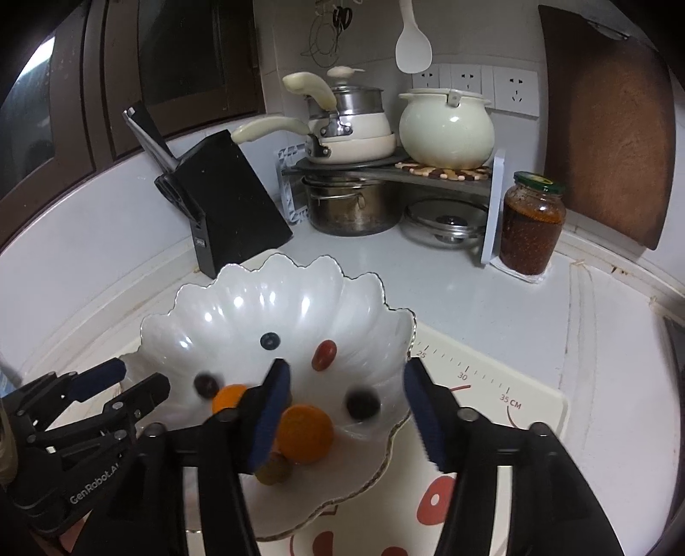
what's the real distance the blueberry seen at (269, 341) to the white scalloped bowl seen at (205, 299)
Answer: about 9.8 centimeters
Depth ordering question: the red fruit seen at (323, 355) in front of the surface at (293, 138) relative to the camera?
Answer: yes
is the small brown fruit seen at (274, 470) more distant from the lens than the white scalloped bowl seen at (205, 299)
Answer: no
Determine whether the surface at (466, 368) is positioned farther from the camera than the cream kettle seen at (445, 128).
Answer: no
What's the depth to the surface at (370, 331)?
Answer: about 24.6 centimeters
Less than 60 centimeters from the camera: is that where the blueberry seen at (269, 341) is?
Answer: yes
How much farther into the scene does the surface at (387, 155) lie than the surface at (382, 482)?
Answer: about 25.5 centimeters
